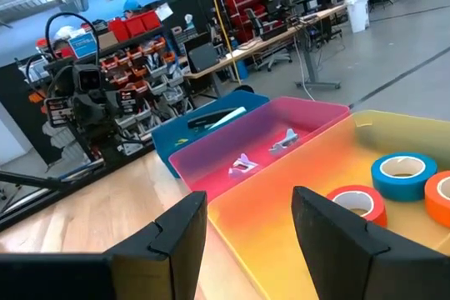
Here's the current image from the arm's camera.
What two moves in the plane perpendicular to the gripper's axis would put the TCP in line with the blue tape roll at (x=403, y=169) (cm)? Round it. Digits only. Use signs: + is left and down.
-19, 7
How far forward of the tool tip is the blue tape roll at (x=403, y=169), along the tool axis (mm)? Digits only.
182
